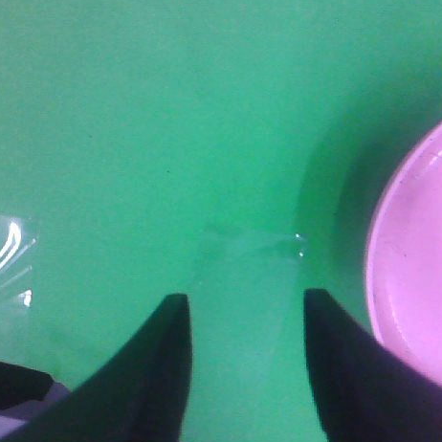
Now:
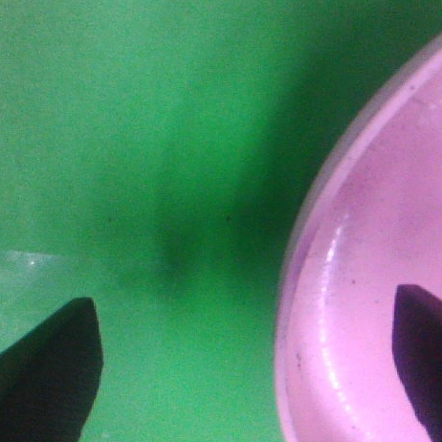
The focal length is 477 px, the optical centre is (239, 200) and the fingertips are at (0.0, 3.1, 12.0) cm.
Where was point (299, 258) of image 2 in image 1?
[375, 235]
